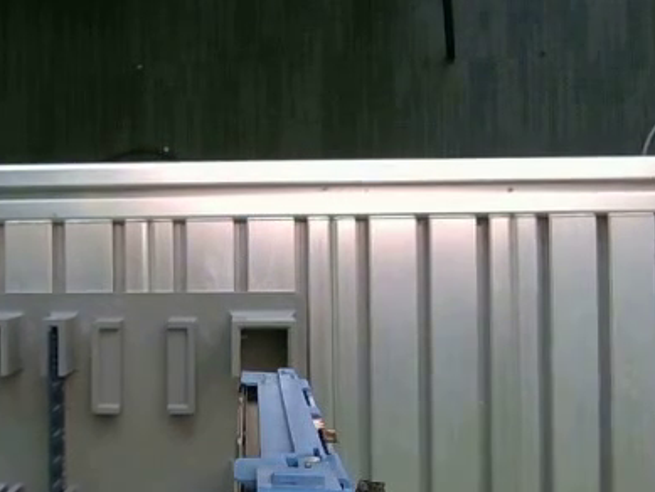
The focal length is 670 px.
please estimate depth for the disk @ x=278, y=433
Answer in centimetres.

Seen from the camera, the disk @ x=278, y=433 lies at a depth of 19 cm.

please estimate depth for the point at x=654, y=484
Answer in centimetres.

Seen from the camera, the point at x=654, y=484 lies at a depth of 47 cm.

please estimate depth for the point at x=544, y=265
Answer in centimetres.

Seen from the camera, the point at x=544, y=265 lies at a depth of 46 cm.

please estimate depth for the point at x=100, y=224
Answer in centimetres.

Seen from the camera, the point at x=100, y=224 lies at a depth of 42 cm.

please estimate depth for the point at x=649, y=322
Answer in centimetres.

Seen from the camera, the point at x=649, y=322 lies at a depth of 47 cm.

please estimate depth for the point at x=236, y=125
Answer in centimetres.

Seen from the camera, the point at x=236, y=125 lies at a depth of 124 cm.

